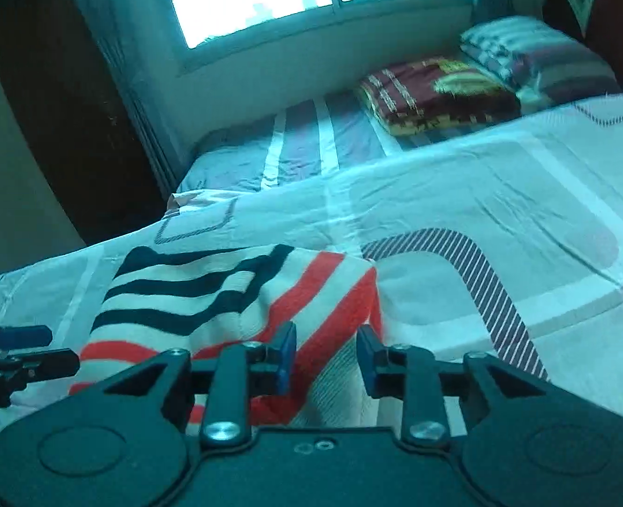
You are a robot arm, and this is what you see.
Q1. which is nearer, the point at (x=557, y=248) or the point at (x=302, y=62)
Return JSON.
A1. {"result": "point at (x=557, y=248)"}

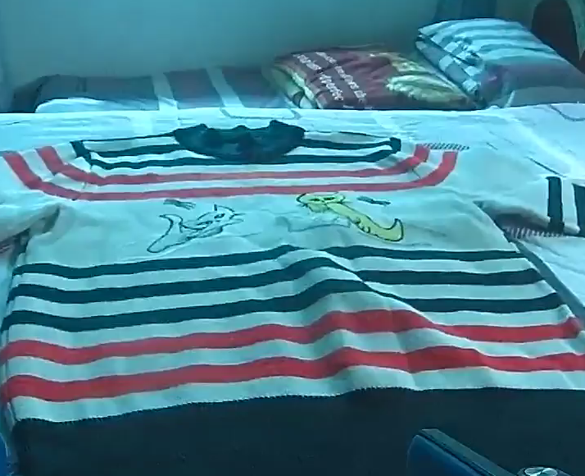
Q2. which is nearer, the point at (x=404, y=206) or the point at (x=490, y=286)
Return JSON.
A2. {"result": "point at (x=490, y=286)"}

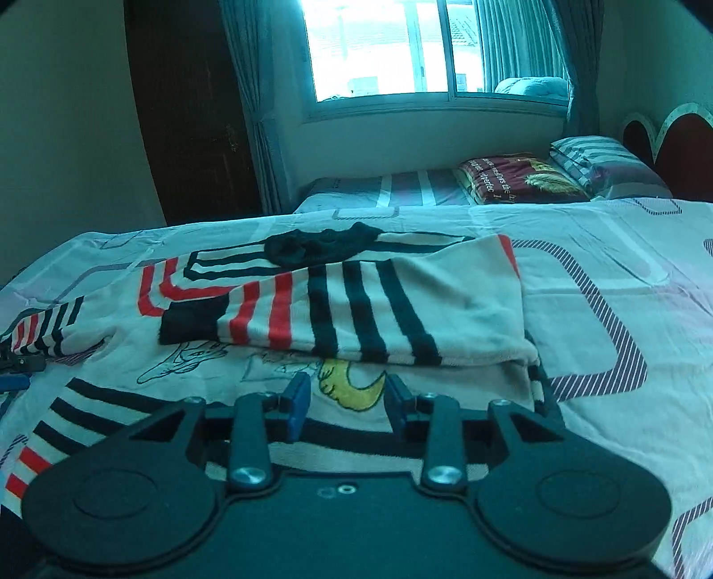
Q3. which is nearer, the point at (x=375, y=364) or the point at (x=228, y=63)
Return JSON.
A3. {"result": "point at (x=375, y=364)"}

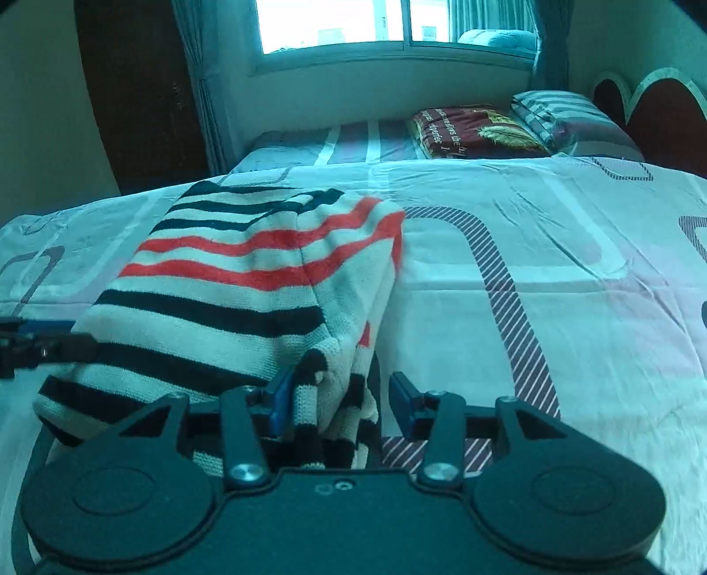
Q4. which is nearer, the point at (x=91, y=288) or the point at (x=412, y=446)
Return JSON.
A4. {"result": "point at (x=412, y=446)"}

